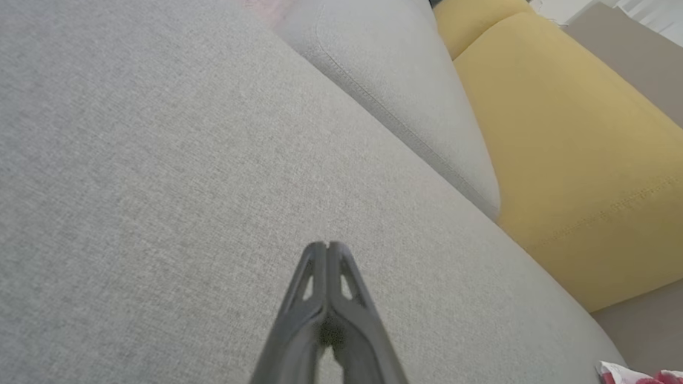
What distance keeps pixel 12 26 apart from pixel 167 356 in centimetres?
19.3

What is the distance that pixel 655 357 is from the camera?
0.723m

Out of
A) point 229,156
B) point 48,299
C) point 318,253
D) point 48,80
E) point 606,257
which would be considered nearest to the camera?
point 318,253

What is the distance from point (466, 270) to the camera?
35.5 cm

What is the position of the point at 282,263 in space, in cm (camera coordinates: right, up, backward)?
(-3.5, -4.2, -20.9)

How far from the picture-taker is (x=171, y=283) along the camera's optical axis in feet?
0.529

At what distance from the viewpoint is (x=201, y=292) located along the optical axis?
168 mm

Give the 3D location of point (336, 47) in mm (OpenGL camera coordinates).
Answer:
(-9, 238, -619)

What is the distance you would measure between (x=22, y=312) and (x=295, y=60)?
13.47 inches

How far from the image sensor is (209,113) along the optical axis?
242 millimetres

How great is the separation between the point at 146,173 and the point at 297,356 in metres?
0.156

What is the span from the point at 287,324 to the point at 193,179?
152 mm

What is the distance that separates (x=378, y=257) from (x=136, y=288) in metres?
0.168

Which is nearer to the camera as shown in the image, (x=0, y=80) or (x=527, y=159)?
(x=0, y=80)

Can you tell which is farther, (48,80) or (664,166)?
(664,166)

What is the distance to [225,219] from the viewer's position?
200mm

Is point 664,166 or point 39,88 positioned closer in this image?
point 39,88

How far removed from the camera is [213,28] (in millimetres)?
315

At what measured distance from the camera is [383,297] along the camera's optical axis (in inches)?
9.81

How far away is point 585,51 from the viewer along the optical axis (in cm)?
109.3

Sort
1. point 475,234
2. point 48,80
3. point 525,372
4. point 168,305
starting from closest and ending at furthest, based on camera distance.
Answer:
1. point 168,305
2. point 48,80
3. point 525,372
4. point 475,234

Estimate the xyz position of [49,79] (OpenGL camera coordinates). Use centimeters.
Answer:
(-14.9, 5.8, -17.9)

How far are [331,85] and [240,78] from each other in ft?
0.539
